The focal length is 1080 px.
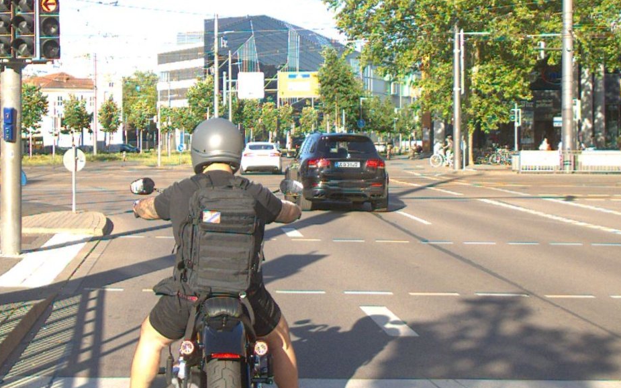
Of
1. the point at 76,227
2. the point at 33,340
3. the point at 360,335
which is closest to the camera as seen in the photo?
the point at 33,340

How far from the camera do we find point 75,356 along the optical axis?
7638 millimetres

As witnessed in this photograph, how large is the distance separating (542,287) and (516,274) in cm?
131

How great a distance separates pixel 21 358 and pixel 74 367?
382 millimetres

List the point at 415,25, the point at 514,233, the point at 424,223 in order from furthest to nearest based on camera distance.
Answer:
the point at 415,25 → the point at 424,223 → the point at 514,233

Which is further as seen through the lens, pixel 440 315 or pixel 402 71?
pixel 402 71

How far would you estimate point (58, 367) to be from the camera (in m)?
7.41

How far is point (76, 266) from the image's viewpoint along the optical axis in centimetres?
1267

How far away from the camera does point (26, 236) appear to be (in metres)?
16.2

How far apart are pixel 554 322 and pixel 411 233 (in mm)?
8952

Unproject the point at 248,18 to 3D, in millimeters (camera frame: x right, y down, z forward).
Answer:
(-2099, -5615, 36170)

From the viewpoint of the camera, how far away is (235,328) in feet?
15.7

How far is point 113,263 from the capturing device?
1319 cm

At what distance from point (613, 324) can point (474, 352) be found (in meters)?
2.05

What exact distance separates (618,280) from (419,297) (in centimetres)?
304

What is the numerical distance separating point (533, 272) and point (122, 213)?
10.8m

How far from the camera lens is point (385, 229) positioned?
62.8 ft

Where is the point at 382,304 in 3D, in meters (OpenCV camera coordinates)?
(0.68, 1.00, 10.53)

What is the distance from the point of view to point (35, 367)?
24.2 ft

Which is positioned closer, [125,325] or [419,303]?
[125,325]

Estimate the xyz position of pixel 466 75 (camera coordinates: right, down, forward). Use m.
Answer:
(9.20, -6.72, 65.04)

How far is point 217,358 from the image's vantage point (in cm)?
468

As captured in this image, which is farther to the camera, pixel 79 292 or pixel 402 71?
pixel 402 71
